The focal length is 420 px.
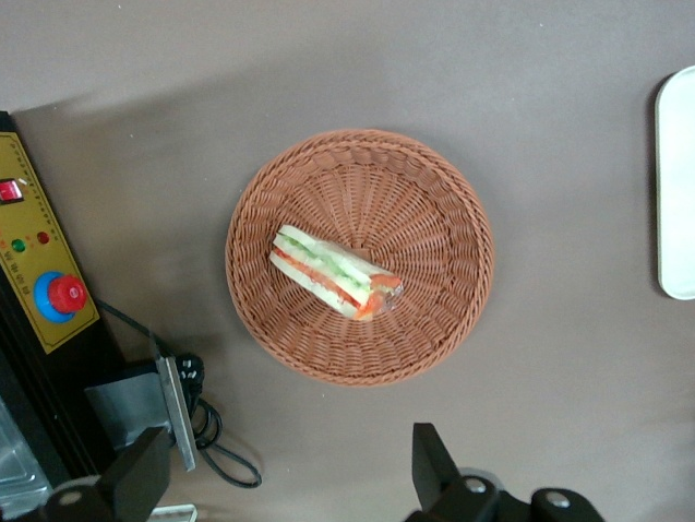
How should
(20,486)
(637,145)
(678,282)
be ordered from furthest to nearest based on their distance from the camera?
(678,282)
(637,145)
(20,486)

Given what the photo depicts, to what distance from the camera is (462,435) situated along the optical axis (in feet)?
1.89

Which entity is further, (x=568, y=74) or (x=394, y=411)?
(x=394, y=411)

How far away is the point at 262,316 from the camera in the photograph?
19.56 inches

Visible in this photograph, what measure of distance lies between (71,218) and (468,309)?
1.592ft

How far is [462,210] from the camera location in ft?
1.53

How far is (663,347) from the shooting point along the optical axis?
0.53 metres

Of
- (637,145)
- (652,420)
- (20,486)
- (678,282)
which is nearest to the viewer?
(20,486)

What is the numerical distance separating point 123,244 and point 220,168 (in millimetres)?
157

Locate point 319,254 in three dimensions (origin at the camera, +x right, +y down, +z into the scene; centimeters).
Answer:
(-3.1, -0.6, 46.4)

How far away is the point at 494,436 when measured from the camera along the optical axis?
57.4 centimetres

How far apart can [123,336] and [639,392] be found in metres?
0.68

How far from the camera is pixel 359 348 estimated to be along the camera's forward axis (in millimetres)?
522

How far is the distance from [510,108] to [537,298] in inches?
9.02

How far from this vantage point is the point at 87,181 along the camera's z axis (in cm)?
50.2

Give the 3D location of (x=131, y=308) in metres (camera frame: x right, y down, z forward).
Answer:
(-0.277, 0.061, 0.542)

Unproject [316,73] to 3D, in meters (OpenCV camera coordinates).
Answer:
(-0.034, -0.205, 0.465)

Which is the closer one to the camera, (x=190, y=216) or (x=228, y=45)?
(x=228, y=45)

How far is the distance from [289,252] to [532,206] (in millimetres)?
288

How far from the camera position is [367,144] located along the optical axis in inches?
17.56

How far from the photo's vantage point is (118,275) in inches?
20.90

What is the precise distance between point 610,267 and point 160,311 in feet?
1.85
